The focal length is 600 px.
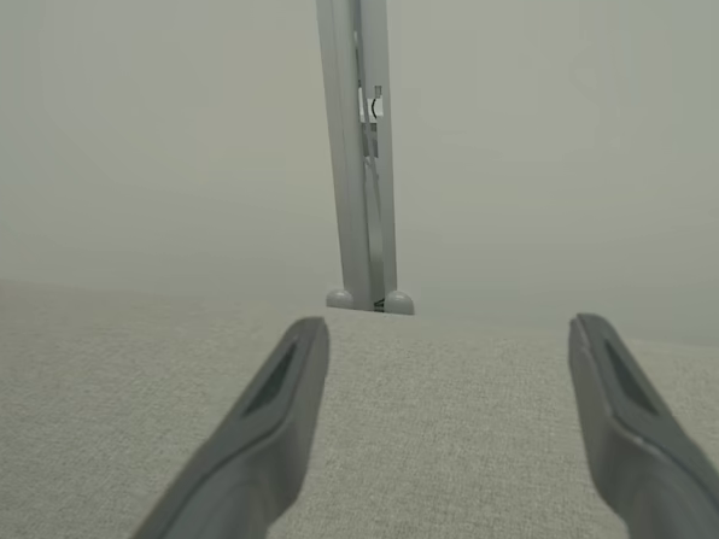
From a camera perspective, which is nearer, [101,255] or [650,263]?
[650,263]

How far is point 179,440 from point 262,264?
0.490 meters

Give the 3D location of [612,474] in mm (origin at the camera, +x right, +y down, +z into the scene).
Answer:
(35, 29, 81)

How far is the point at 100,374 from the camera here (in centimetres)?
39.2

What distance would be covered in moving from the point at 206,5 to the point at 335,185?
244mm

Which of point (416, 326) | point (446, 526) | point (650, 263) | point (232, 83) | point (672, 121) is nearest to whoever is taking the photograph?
point (446, 526)

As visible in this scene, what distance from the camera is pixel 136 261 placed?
87.2 cm

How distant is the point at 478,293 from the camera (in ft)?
2.375

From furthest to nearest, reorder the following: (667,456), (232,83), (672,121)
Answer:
(232,83) → (672,121) → (667,456)

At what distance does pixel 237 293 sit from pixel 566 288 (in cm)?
43.6

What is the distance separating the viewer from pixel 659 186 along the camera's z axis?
58.7 cm

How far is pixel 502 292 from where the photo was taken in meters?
0.710

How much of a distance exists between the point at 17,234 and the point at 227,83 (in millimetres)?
434

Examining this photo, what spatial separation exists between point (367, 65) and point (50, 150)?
45.8 cm

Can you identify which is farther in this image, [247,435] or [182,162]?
[182,162]

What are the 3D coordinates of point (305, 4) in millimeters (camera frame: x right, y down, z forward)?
(-57, -285, 635)

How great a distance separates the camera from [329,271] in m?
0.774

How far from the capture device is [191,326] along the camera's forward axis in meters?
0.458

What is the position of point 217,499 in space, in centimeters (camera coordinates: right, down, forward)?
(-1.6, 2.6, 7.3)

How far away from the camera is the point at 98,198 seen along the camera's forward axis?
844 millimetres

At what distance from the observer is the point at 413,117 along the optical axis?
2.157 feet

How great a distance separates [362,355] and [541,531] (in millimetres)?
170

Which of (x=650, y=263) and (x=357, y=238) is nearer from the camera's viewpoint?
(x=650, y=263)
